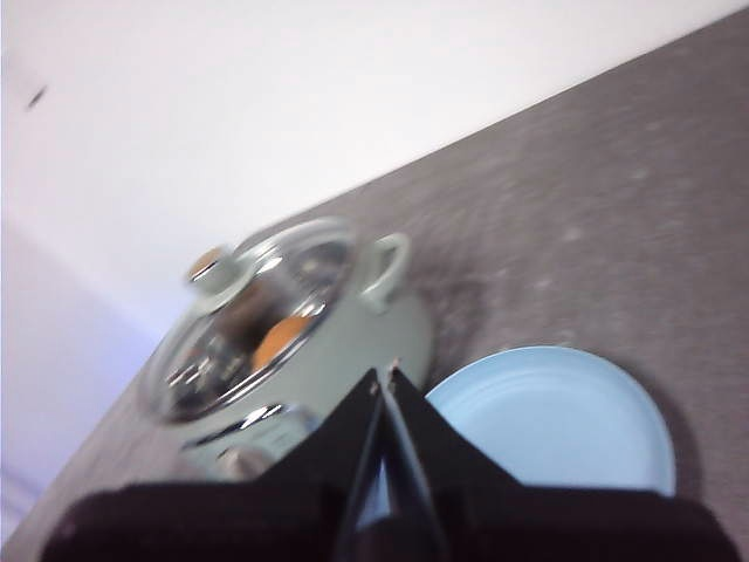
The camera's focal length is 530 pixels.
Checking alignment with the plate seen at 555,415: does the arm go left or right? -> right
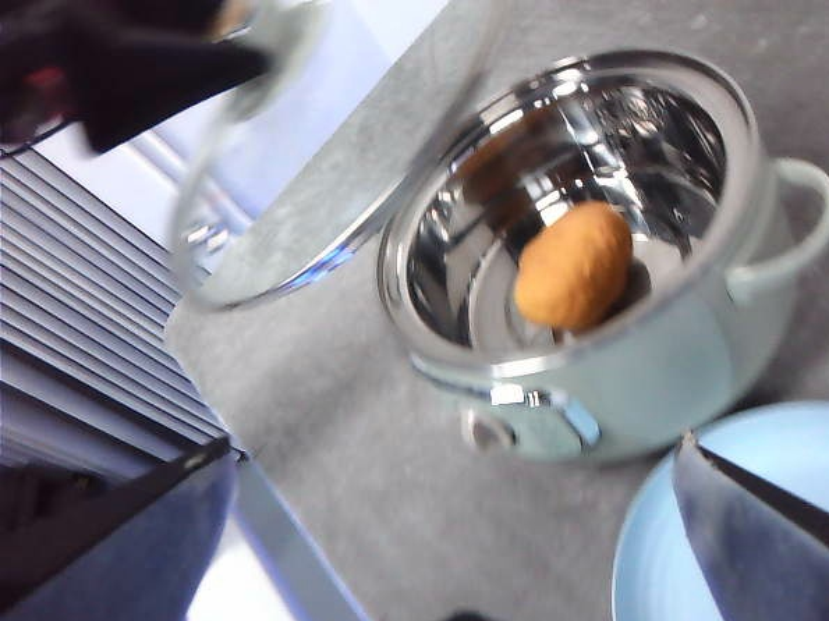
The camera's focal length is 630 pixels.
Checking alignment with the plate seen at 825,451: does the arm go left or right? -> right
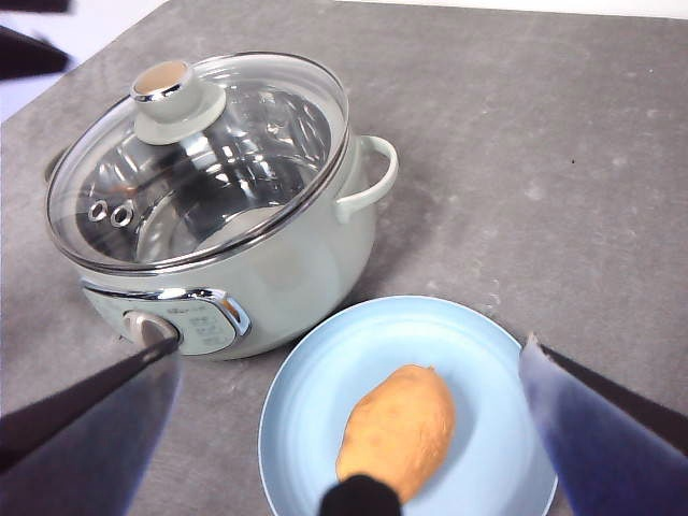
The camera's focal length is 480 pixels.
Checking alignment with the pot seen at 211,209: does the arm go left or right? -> left
